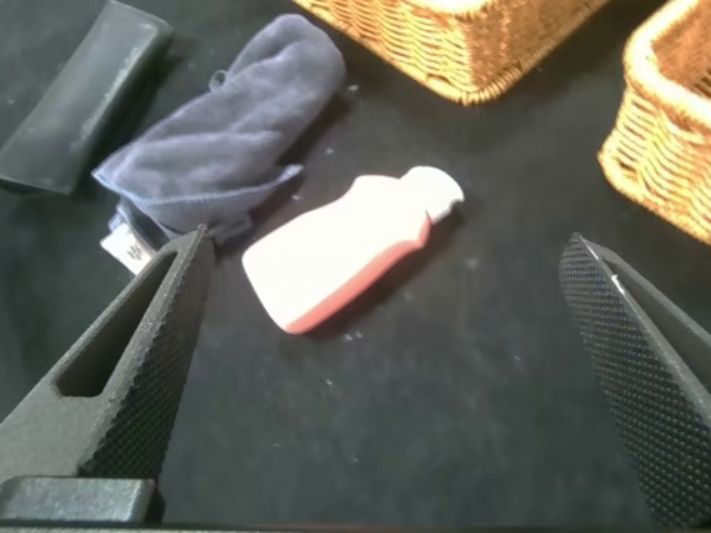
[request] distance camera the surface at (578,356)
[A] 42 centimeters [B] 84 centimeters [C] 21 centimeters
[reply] [C]
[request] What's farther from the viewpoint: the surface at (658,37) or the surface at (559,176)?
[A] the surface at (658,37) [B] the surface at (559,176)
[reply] [B]
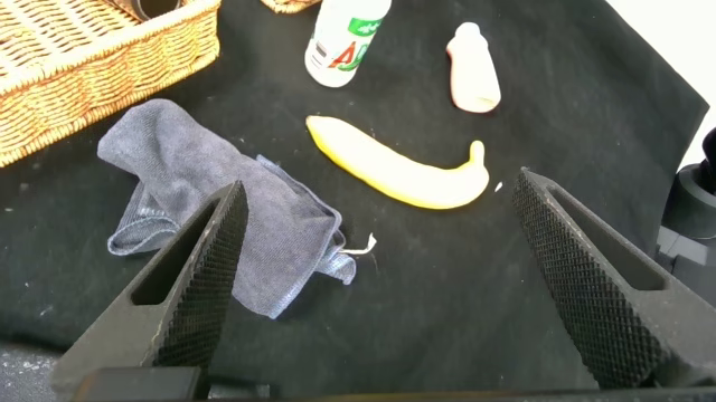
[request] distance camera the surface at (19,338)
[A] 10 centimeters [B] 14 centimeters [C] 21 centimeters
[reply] [C]
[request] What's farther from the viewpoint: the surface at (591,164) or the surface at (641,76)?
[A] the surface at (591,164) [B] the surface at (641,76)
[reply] [B]
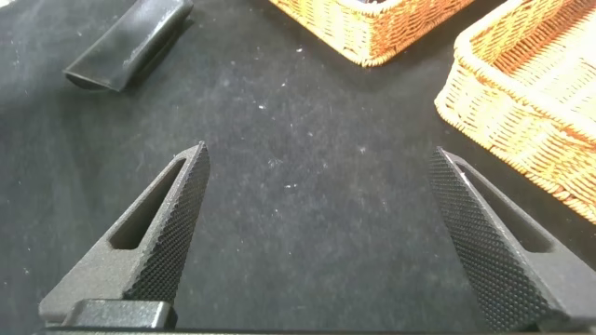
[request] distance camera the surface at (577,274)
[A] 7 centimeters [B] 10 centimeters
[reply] [A]
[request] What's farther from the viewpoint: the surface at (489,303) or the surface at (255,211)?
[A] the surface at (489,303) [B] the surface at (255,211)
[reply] [B]
